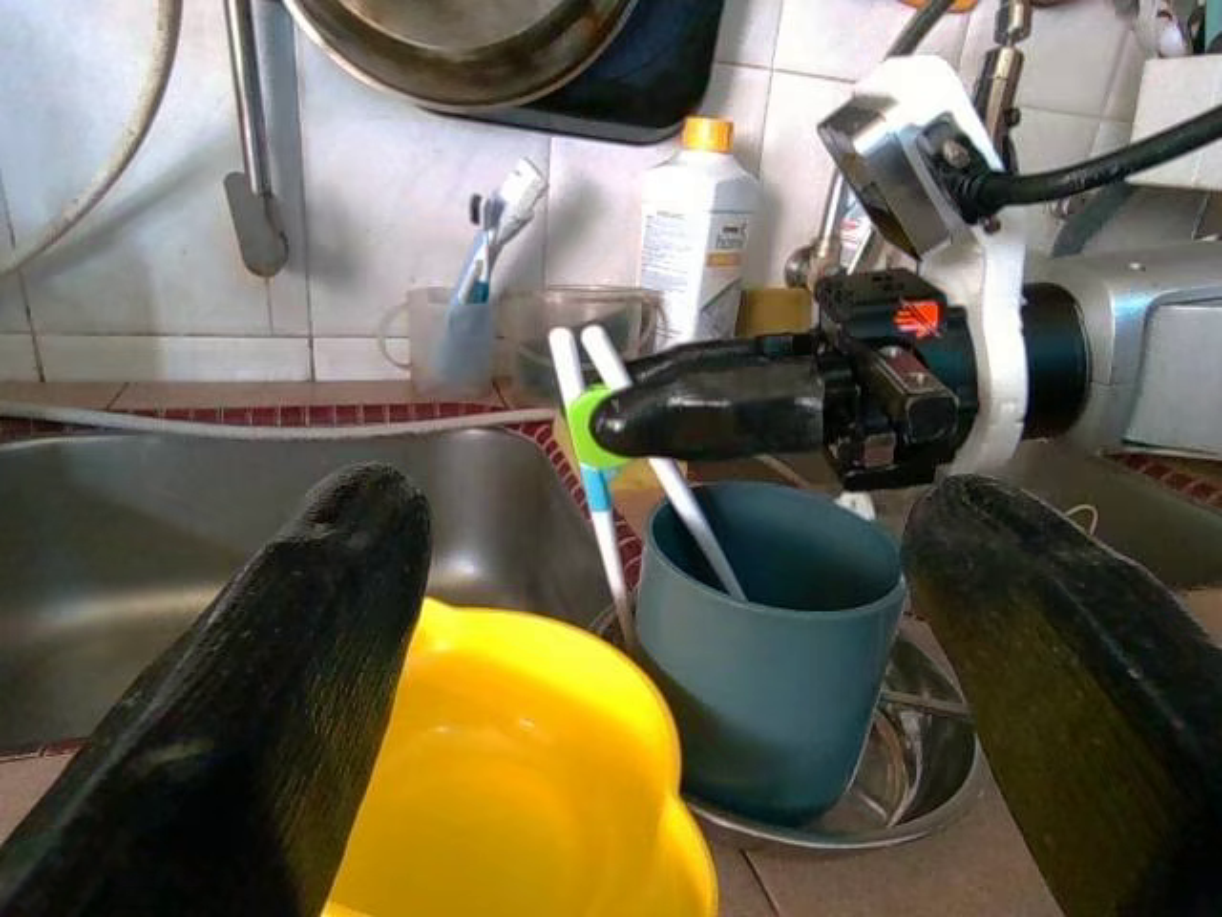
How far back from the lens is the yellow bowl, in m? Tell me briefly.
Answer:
Somewhere near 0.23 m.
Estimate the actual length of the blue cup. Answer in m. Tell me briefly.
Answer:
0.11 m.
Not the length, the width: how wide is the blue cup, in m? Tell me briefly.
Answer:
Maybe 0.08 m.
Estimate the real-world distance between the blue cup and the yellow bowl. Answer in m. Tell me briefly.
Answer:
Roughly 0.09 m.
